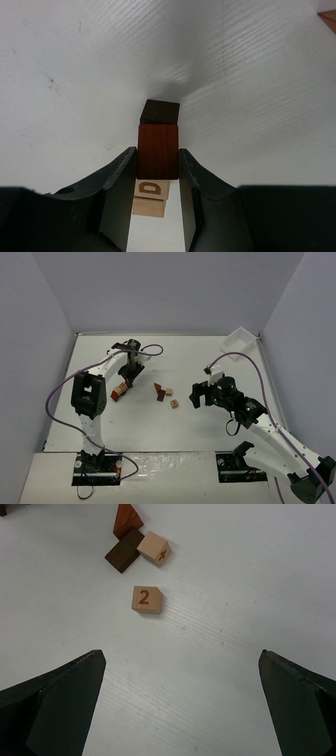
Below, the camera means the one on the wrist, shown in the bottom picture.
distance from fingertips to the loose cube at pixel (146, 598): 0.183 m
